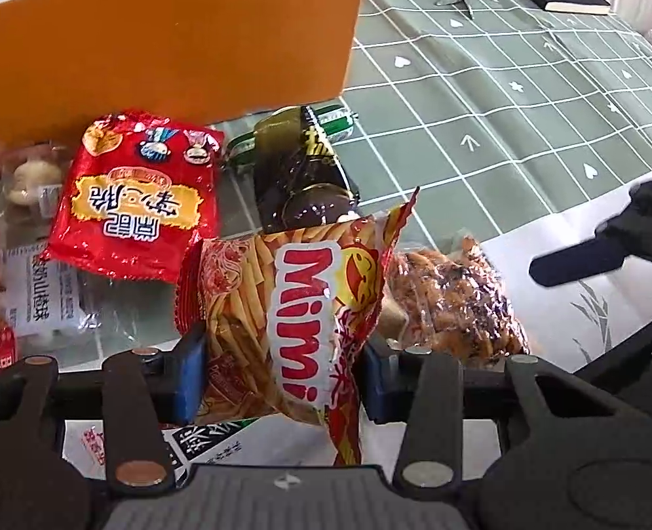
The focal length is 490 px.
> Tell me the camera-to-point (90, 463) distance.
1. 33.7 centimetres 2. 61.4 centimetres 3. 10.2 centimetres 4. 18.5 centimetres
4.
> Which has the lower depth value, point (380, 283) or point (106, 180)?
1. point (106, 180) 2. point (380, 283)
2.
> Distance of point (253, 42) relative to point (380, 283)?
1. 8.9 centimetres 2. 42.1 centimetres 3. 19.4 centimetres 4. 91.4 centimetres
3.
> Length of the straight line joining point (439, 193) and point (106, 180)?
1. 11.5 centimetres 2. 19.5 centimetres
2.
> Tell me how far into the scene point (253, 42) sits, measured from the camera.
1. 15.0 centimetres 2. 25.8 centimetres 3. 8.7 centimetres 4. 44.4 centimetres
2.
